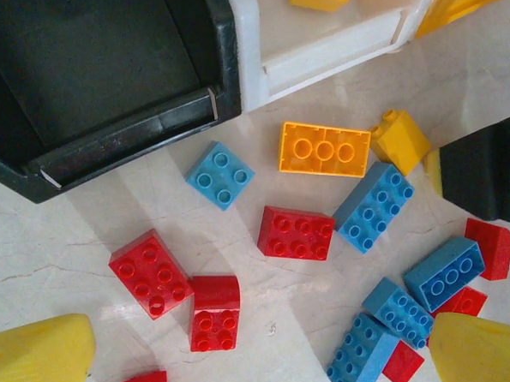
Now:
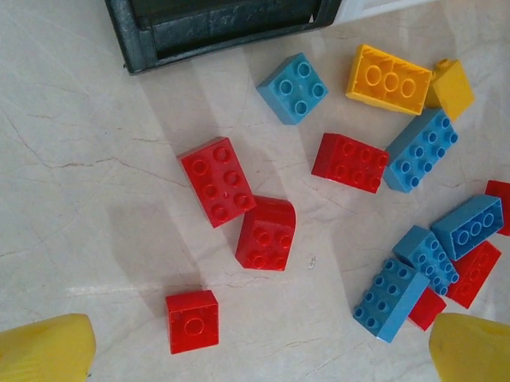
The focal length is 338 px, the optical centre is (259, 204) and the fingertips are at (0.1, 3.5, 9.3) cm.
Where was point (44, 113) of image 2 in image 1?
out of view
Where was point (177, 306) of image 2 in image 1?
out of view
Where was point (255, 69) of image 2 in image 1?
[179, 161]
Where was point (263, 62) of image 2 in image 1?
[185, 154]
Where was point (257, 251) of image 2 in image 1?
[201, 335]
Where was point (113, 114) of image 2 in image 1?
[43, 226]
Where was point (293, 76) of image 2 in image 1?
[213, 167]
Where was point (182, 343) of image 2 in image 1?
out of view
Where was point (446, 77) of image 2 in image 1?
[392, 131]
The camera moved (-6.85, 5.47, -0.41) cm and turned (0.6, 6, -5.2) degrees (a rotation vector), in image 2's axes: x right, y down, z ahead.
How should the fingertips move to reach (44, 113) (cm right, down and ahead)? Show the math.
Same point in image 1: out of view, so can't triangulate
Estimated depth ≈ 17.9 cm
Right of the camera = (x − centre x) × depth ÷ focal length = (44 − 259) × 17.9 ÷ 338 = -11.4 cm
Down from the camera = (y − centre y) × depth ÷ focal length = (113 − 204) × 17.9 ÷ 338 = -4.8 cm
Offset = (right, down, depth) − fingertips = (-11.4, -4.8, 17.9) − (0.1, 3.5, 9.3) = (-11.5, -8.3, 8.6) cm
Is that point where the fingertips would close? no
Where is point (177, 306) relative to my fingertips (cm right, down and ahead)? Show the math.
Same point in image 1: out of view, so can't triangulate
Estimated depth ≈ 21.3 cm
Right of the camera = (x − centre x) × depth ÷ focal length = (177 − 259) × 21.3 ÷ 338 = -5.2 cm
Down from the camera = (y − centre y) × depth ÷ focal length = (306 − 204) × 21.3 ÷ 338 = 6.4 cm
Offset = (right, down, depth) − fingertips = (-5.2, 6.4, 21.3) − (0.1, 3.5, 9.3) = (-5.3, 2.9, 12.0) cm
Is that point where the fingertips would close? no
